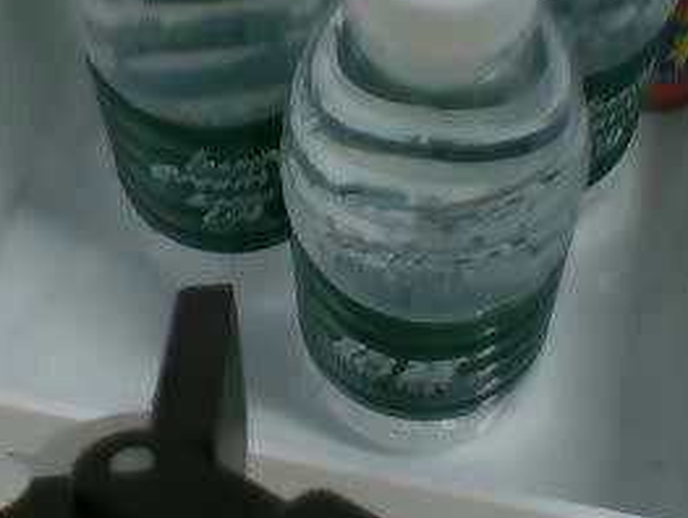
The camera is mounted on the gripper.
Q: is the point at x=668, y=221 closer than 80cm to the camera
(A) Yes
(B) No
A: (A) Yes
